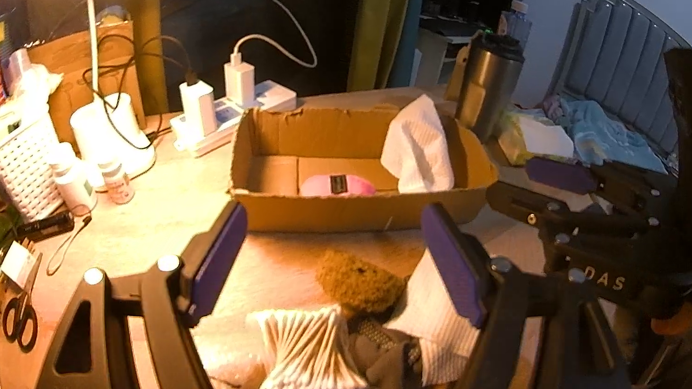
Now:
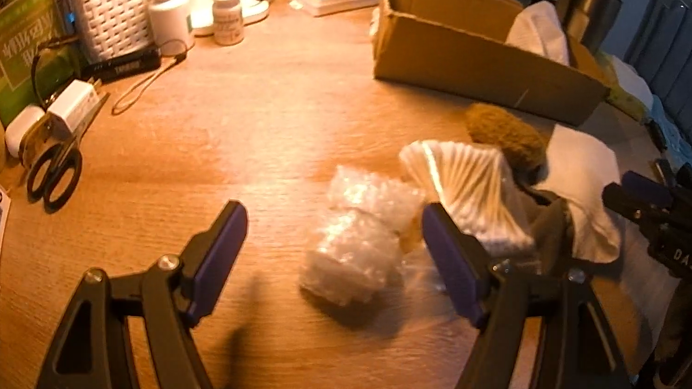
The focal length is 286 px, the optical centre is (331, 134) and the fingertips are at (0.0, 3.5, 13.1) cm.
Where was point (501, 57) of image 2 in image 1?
[351, 205]
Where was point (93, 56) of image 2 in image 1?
[22, 216]
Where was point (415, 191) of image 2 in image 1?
[251, 354]
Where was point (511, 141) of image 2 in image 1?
[349, 298]
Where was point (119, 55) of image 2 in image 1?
[41, 216]
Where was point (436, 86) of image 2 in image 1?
[299, 230]
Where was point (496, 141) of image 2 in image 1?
[335, 297]
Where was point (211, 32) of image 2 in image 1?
[107, 190]
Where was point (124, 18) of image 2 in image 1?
[38, 184]
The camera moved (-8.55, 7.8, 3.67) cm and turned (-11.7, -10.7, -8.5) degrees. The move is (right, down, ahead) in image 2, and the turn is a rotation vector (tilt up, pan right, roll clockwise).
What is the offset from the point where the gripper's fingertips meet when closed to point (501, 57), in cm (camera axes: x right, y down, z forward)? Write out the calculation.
In image 1: (351, 205)
Lens distortion: too large to triangulate
Depth ≈ 19.3 cm
Right of the camera ≈ 13.6 cm
Down from the camera ≈ -6.1 cm
Offset = (right, down, depth) − fingertips = (13.6, -6.1, 19.3) − (0.0, 3.5, 13.1) = (13.6, -9.6, 6.2) cm
Is that point where the fingertips would close? no
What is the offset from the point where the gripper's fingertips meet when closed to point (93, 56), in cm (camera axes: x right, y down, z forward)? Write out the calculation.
In image 1: (22, 216)
Lens distortion: too large to triangulate
Depth ≈ 19.7 cm
Right of the camera ≈ -23.1 cm
Down from the camera ≈ -7.6 cm
Offset = (right, down, depth) − fingertips = (-23.1, -7.6, 19.7) − (0.0, 3.5, 13.1) = (-23.1, -11.1, 6.6) cm
Is that point where the fingertips would close? no
